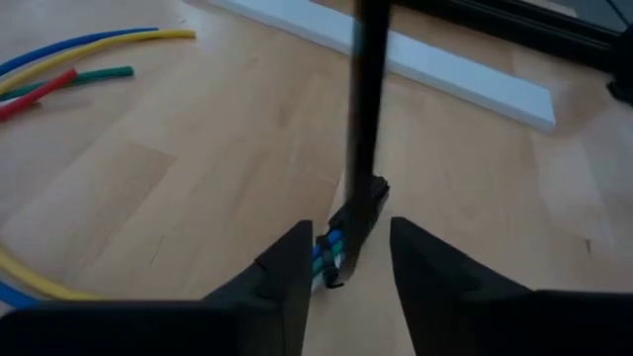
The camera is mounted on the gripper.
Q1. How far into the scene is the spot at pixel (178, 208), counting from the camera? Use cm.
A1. Its depth is about 15 cm.

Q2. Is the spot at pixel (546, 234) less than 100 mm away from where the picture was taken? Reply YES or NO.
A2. NO

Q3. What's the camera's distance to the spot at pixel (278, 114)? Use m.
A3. Roughly 0.21 m.

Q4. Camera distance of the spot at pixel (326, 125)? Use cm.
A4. 21 cm from the camera.

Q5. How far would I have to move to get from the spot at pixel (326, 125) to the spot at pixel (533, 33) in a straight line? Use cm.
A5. My estimate is 29 cm.

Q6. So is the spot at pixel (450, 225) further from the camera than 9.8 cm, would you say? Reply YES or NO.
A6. YES

